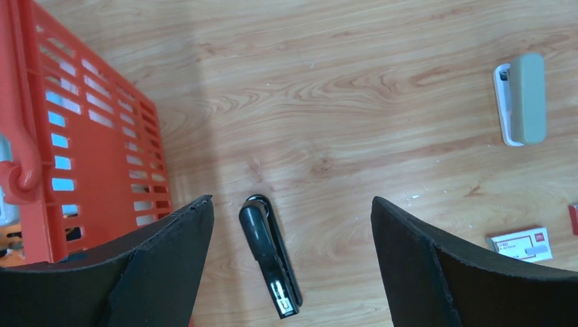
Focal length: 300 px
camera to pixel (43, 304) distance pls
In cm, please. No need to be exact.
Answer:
5 centimeters
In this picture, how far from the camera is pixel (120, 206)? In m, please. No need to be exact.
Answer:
0.26 meters
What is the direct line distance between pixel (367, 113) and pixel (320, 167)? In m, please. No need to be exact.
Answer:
0.10 meters
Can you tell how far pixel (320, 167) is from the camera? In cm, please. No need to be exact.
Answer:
39 centimeters
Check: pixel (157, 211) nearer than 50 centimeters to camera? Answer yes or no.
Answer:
Yes
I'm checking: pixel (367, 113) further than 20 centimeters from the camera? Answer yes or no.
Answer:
Yes
